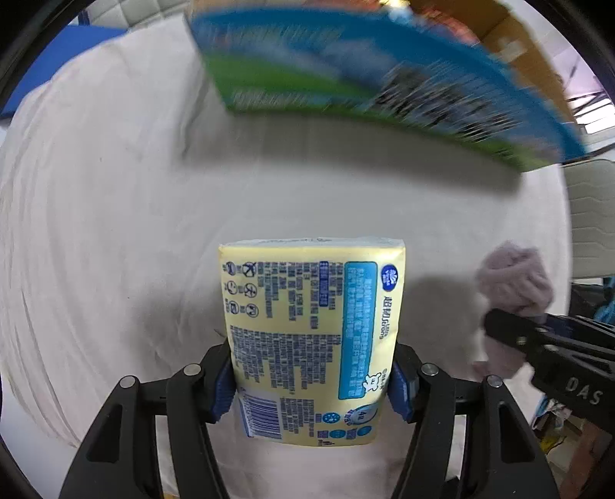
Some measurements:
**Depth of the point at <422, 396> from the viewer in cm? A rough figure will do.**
6 cm.

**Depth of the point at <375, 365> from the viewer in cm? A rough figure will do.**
7 cm.

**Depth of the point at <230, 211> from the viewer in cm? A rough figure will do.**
15 cm.

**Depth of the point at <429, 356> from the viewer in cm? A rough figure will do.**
16 cm.

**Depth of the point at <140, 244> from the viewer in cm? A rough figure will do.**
14 cm.

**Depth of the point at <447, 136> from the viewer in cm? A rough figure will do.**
16 cm.

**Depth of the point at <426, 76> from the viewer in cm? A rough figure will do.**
9 cm.

